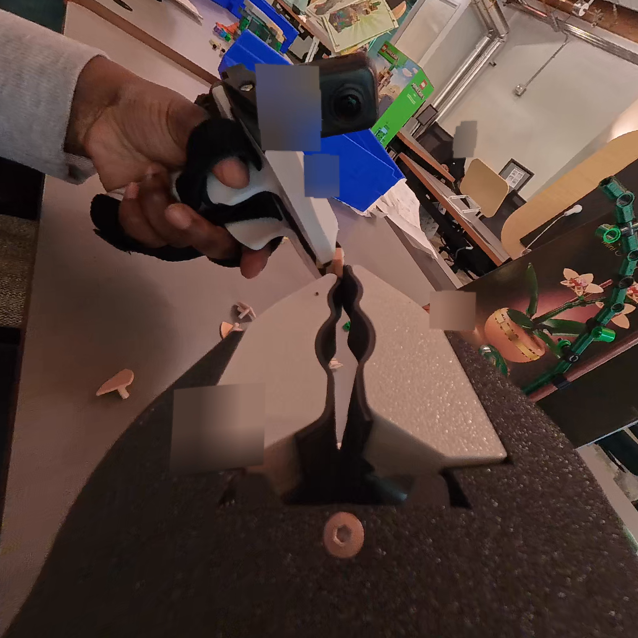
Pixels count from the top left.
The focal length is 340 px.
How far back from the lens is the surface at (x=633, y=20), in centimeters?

~356.2 cm.

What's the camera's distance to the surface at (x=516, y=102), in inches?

~179.9 in.

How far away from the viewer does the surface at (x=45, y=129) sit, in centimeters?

~18.5 cm.

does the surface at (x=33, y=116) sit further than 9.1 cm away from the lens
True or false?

True.

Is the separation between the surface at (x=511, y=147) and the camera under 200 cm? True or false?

False.

